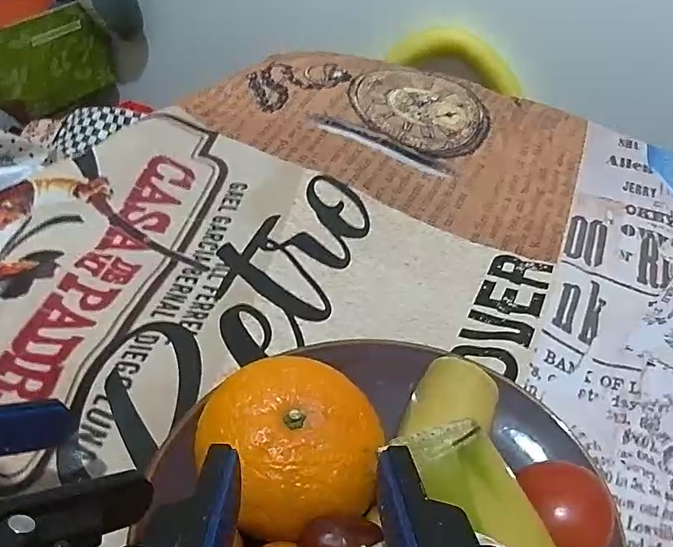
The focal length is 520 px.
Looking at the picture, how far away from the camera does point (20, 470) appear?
0.596 ft

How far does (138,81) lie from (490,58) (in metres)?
1.028

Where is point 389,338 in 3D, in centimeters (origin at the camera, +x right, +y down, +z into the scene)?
(2.9, 3.5, 28.0)

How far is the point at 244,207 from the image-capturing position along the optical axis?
0.356 m

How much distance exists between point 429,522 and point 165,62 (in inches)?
61.08

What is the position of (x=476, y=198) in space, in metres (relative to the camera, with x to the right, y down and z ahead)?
(0.107, -0.058, 0.387)

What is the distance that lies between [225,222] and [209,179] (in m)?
0.049

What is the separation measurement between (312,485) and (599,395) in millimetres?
182

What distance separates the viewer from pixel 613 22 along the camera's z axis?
36.29 inches

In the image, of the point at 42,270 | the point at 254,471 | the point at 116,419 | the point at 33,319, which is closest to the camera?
the point at 254,471

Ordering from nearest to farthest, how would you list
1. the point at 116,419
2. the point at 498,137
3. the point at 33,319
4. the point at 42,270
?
the point at 116,419 < the point at 33,319 < the point at 42,270 < the point at 498,137

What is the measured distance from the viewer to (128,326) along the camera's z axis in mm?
256

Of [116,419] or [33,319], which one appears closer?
[116,419]

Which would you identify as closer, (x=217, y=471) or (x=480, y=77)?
(x=217, y=471)

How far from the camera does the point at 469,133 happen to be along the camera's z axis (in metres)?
0.444

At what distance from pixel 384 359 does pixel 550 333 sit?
0.114m

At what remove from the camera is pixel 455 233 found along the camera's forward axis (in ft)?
1.177

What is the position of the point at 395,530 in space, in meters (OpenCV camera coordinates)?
(0.012, 0.048, 0.089)

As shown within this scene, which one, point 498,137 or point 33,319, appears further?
point 498,137

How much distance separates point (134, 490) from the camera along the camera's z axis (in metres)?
0.130

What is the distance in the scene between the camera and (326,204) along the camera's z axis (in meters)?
0.365

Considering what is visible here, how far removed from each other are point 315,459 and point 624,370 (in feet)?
0.673

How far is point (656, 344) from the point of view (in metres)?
0.273
